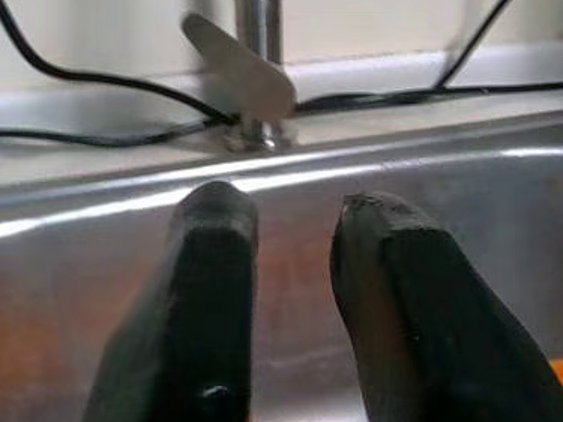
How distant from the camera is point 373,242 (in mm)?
80

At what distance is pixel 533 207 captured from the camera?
36.7 cm

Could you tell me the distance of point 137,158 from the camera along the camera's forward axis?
1.142ft

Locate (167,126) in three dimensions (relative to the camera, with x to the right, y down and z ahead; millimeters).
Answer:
(-75, -56, 385)

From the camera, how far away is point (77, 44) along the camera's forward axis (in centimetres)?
36.8

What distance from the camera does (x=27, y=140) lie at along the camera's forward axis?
35.8cm

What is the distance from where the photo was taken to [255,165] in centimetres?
33.5

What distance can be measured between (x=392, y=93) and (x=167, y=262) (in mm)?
375

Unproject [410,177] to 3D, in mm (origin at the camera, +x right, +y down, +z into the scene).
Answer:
(76, -20, 356)

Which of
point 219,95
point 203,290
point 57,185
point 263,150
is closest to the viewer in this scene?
point 203,290

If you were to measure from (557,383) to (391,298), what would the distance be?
0.019 metres

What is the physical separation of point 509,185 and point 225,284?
330mm

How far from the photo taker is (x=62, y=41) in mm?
363

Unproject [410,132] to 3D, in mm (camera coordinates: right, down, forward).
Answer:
(80, -49, 372)

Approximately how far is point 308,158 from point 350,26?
0.441 ft

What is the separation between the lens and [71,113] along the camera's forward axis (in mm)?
369

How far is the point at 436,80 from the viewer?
44.9cm

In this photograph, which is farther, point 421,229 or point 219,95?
point 219,95

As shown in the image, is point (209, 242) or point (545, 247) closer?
point (209, 242)

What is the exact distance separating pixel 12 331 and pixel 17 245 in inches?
1.75

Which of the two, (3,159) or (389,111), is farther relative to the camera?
(389,111)

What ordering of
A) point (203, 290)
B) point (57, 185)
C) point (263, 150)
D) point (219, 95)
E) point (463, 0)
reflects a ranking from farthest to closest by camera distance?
point (463, 0) > point (219, 95) > point (263, 150) > point (57, 185) > point (203, 290)
